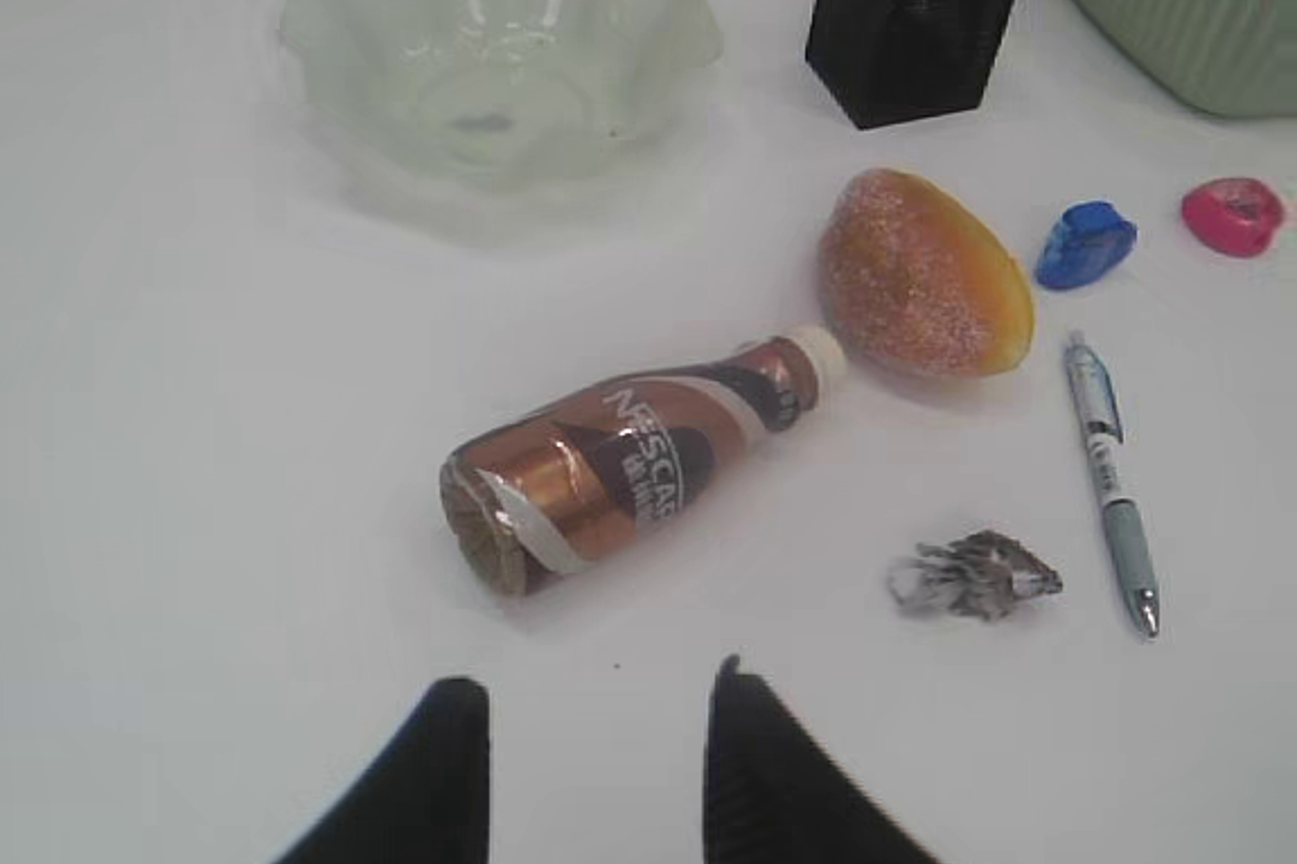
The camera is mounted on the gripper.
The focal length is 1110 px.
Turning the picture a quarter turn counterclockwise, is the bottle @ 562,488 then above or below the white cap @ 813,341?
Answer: Below.
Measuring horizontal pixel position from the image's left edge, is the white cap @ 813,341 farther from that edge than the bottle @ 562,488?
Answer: Yes.
